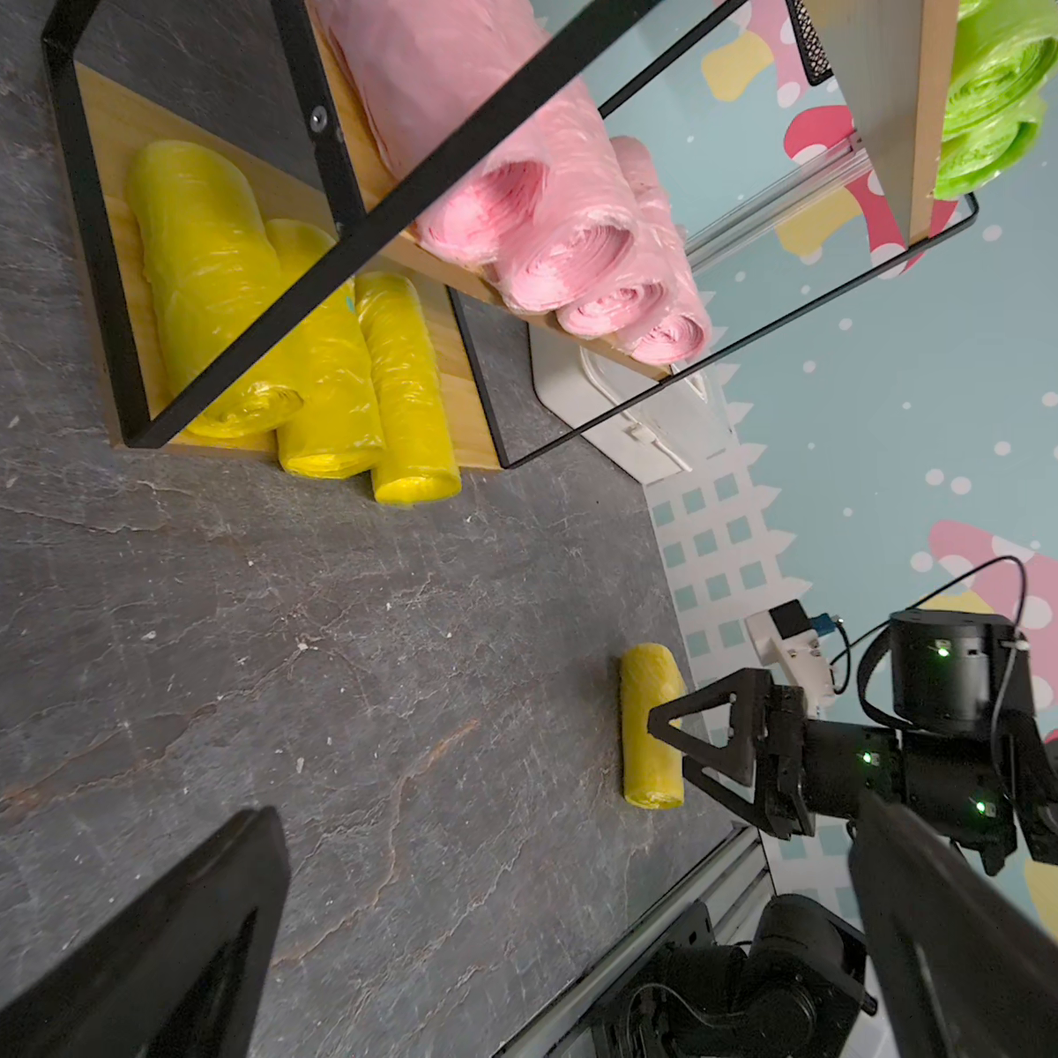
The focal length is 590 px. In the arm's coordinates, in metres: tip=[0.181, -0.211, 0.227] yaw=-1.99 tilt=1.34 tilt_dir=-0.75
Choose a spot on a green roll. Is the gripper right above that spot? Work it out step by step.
Green roll: at (1014, 38)
Going straight down, the gripper lands at: (35, 950)
Offset right in the picture ~ 0.069 m
Offset up in the picture ~ 0.252 m
Picture right, in the arm's axes = (cos(yaw), sin(yaw)) = (cos(-1.99), sin(-1.99)) = (-0.407, -0.913)
Picture up, in the arm's axes = (-sin(yaw), cos(yaw)) = (0.913, -0.407)
Move = offset right * picture right + offset up * picture up = 0.069 * (-0.407, -0.913) + 0.252 * (0.913, -0.407) = (0.202, -0.166) m
Target = tip + move = (0.181, -0.211) + (0.202, -0.166) = (0.383, -0.377) m
Distance to move = sqrt(0.202**2 + (-0.166)**2) = 0.261 m
Lined up (within 0.02 m)? 0.261 >= 0.02, so no
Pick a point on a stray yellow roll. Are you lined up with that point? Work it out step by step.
Stray yellow roll: at (650, 685)
Going straight down, the gripper lands at: (35, 950)
Offset right in the picture ~ 0.361 m
Offset up in the picture ~ 0.208 m
Picture right, in the arm's axes = (cos(yaw), sin(yaw)) = (cos(-1.99), sin(-1.99)) = (-0.407, -0.913)
Picture up, in the arm's axes = (-sin(yaw), cos(yaw)) = (0.913, -0.407)
Move = offset right * picture right + offset up * picture up = 0.361 * (-0.407, -0.913) + 0.208 * (0.913, -0.407) = (0.043, -0.414) m
Target = tip + move = (0.181, -0.211) + (0.043, -0.414) = (0.224, -0.625) m
Distance to move = sqrt(0.043**2 + (-0.414)**2) = 0.416 m
Lined up (within 0.02 m)? 0.416 >= 0.02, so no
